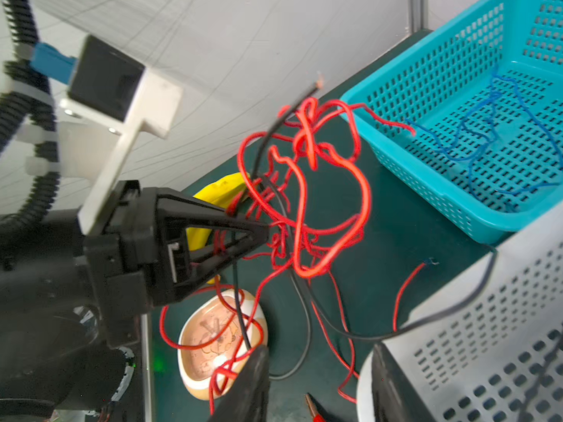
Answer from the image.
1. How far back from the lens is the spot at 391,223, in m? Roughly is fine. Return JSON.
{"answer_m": 0.33}
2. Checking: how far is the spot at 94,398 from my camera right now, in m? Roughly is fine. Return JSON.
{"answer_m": 0.32}
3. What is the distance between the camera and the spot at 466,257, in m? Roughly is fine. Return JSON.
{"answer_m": 0.26}
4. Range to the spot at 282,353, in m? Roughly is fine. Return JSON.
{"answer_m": 0.30}
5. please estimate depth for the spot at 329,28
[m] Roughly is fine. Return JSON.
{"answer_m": 0.52}
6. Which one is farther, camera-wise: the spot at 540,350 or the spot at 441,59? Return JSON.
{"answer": "spot at 441,59"}
